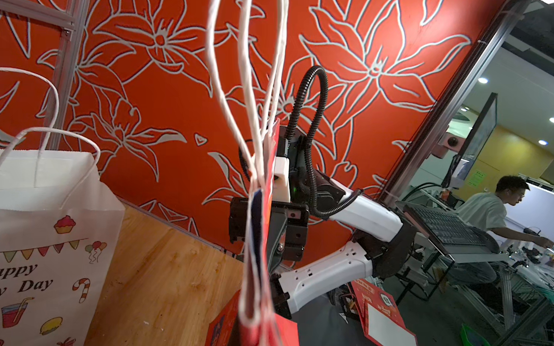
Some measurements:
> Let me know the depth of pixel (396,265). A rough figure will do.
55 centimeters
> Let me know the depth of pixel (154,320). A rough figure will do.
49 centimeters
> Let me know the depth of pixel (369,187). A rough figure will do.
79 centimeters
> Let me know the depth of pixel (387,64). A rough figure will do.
69 centimeters
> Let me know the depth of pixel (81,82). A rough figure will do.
72 centimeters
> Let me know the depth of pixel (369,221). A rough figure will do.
49 centimeters
